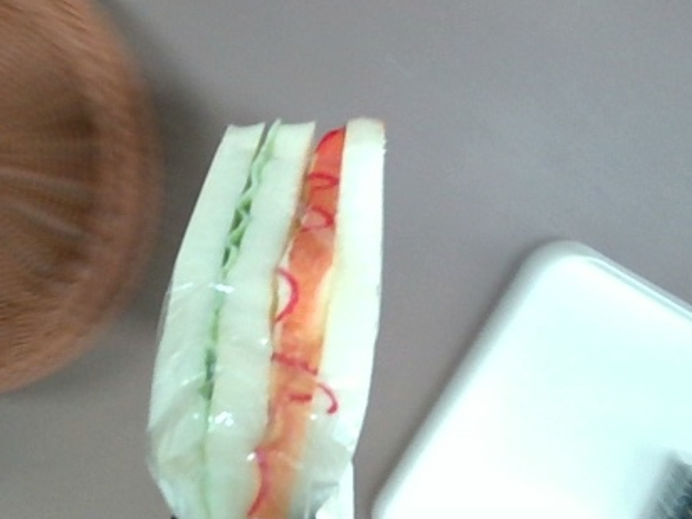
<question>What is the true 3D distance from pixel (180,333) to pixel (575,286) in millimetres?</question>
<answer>382 millimeters</answer>
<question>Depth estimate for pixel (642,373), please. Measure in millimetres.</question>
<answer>476 millimeters</answer>
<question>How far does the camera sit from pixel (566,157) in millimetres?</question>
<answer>446 millimeters</answer>
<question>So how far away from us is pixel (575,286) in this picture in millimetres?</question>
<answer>463 millimeters</answer>
